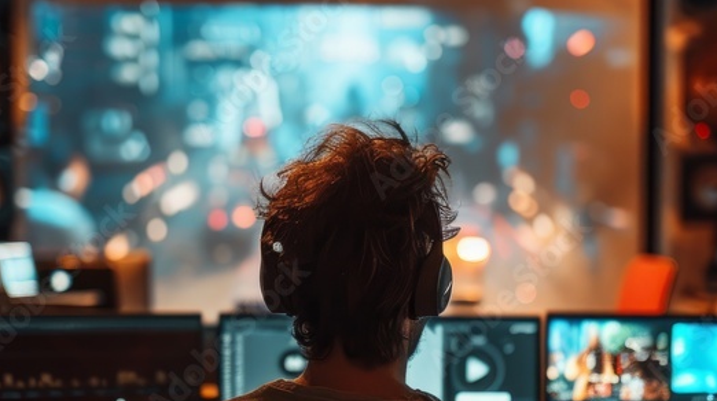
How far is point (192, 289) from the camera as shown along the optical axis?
22.3 ft

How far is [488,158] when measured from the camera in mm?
6863

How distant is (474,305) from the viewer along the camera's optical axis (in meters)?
4.87

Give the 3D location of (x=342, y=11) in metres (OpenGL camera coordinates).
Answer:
(-0.09, 1.06, -6.85)

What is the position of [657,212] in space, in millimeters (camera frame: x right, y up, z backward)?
(1684, -67, -6799)

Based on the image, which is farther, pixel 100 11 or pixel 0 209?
pixel 100 11

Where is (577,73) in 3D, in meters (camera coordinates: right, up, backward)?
(1.24, 0.72, -6.89)

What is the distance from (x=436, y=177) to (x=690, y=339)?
41.2 inches

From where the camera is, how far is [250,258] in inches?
271

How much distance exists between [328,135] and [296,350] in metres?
0.99

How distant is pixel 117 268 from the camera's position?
4249 mm

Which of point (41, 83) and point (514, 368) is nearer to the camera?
point (514, 368)

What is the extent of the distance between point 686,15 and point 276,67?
2372mm

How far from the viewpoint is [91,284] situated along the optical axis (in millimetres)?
4028

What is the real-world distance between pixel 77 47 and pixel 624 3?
3.09 m

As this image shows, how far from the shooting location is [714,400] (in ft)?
7.87

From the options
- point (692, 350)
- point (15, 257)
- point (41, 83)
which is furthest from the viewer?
point (41, 83)

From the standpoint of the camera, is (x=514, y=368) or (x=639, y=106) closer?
(x=514, y=368)

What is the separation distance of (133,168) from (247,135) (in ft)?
2.19

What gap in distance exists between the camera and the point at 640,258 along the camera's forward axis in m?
5.77

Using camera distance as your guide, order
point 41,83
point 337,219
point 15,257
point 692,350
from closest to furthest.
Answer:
point 337,219
point 692,350
point 15,257
point 41,83

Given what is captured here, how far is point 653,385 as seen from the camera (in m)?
2.42

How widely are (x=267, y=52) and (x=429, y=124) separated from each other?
997 millimetres
